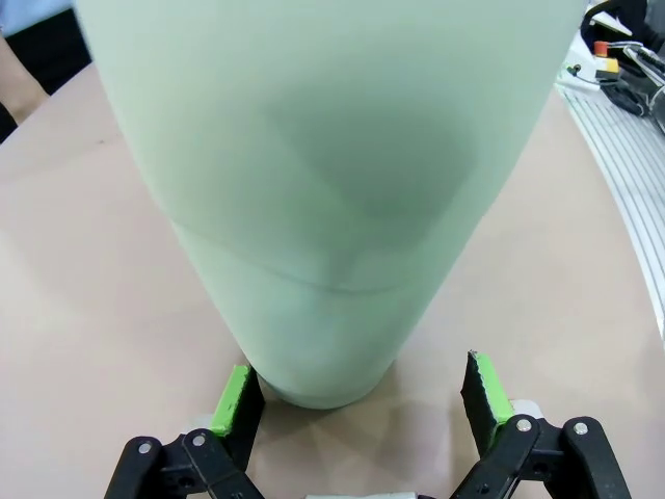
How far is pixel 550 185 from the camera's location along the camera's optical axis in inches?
9.80

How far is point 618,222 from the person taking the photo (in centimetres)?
23.0

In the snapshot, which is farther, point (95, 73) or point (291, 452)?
point (95, 73)

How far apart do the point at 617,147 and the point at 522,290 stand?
0.610m

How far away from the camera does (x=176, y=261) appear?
0.195 meters

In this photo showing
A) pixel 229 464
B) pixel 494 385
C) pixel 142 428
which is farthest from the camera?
pixel 142 428

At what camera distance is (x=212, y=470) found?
0.276 ft

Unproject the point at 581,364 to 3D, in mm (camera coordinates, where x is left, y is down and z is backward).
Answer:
(-133, 58, -165)

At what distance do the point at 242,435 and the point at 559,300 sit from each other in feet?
0.593

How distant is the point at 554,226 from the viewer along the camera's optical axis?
224 mm

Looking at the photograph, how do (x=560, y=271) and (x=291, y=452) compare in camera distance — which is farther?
(x=560, y=271)

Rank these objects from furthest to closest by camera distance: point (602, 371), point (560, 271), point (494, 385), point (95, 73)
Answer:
point (95, 73), point (560, 271), point (602, 371), point (494, 385)

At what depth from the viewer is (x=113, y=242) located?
0.201 meters

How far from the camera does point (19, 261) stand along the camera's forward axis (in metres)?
0.189

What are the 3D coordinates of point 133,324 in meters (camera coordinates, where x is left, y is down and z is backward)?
(0.101, 0.035, -0.171)

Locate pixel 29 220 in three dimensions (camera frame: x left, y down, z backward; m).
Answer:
(0.222, -0.025, -0.211)

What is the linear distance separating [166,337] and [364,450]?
0.106 metres

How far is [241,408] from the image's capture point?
11.8 centimetres

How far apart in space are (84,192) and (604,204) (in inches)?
15.47

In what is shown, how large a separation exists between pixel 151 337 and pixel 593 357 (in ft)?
0.767

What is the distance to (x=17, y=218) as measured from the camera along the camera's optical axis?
0.211 metres

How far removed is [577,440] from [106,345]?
0.199m

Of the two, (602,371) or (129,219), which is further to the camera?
(129,219)
